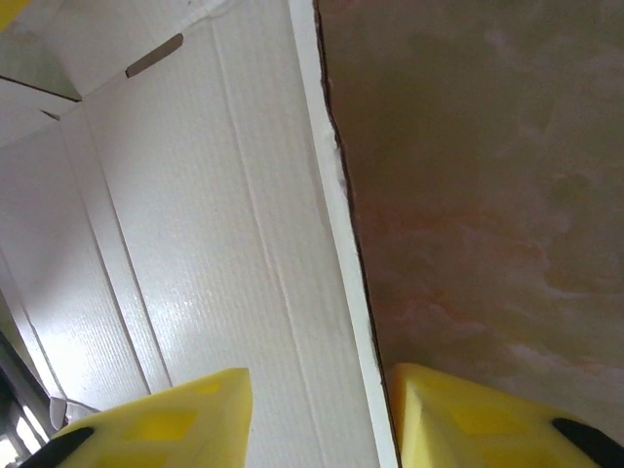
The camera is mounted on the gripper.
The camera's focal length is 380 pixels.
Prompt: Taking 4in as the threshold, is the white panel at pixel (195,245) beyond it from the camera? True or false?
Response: True

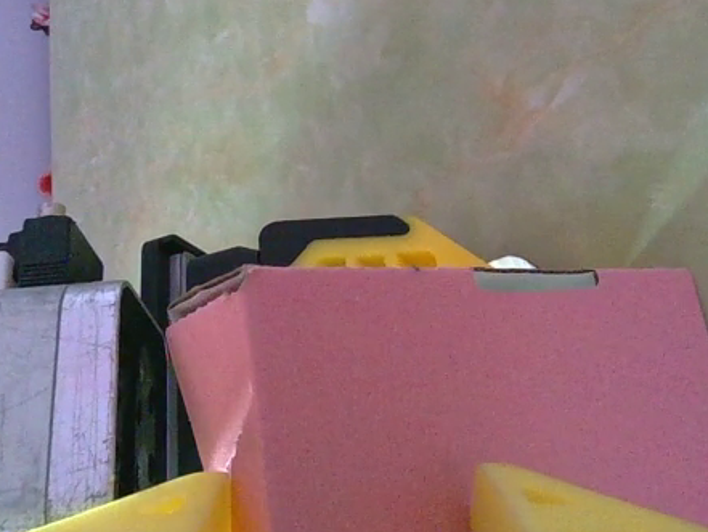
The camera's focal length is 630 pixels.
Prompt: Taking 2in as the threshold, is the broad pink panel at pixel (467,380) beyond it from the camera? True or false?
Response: True

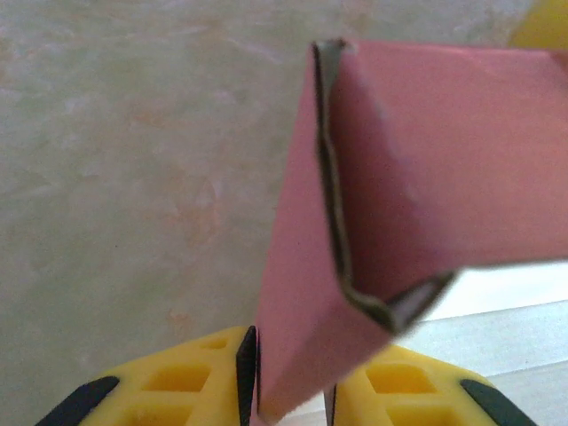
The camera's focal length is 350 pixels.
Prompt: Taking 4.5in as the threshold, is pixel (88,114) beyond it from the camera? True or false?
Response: True

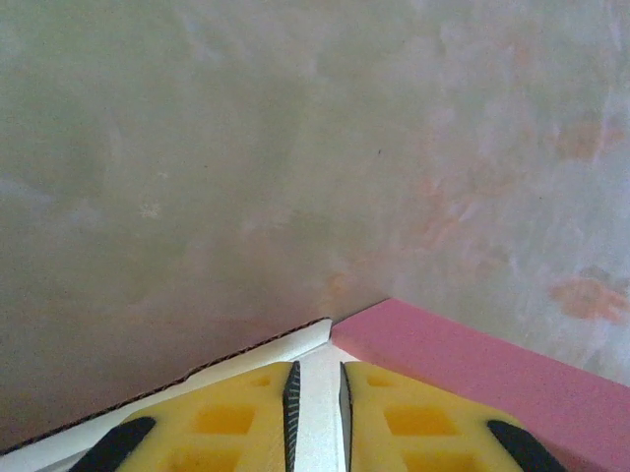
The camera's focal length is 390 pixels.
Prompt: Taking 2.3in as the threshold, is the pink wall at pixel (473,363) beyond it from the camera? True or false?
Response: True

